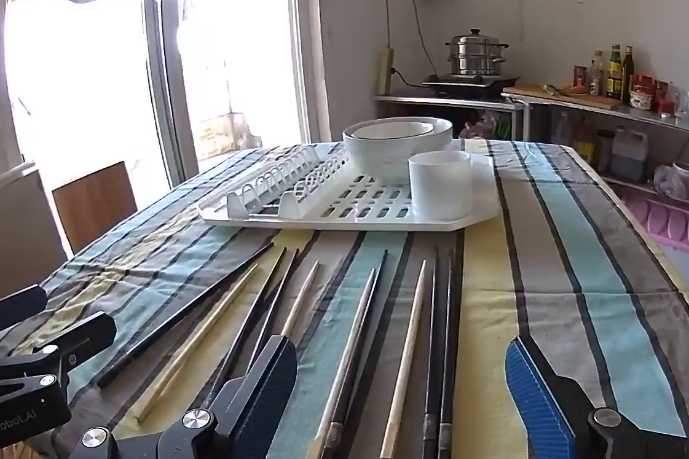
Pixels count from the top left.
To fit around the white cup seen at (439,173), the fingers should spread 64 mm.
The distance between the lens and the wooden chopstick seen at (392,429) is 192 mm.
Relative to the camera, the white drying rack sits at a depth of 510 mm.
